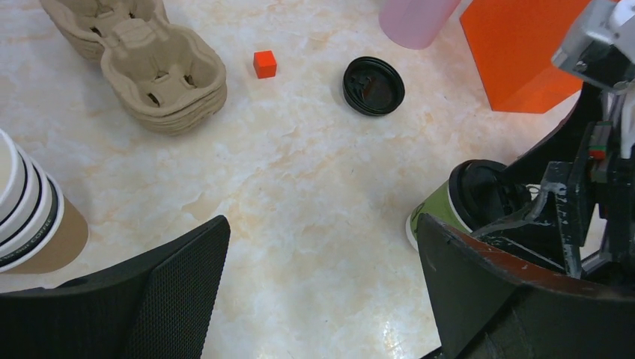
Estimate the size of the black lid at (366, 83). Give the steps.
Actual span ≈ 9.2 cm
Edge pixels: (346, 69), (399, 105)
Span in the image = √((399 - 346)² + (105 - 69)²) = 64 px
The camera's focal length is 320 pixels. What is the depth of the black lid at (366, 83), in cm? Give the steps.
Depth = focal length · actual span / span in the image = 320 · 9.2 / 64 = 46.0 cm
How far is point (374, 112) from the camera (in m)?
0.454
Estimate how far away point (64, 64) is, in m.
0.390
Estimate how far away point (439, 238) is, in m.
0.120
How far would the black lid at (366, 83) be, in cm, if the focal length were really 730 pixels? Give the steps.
Depth = focal length · actual span / span in the image = 730 · 9.2 / 64 = 104.9 cm
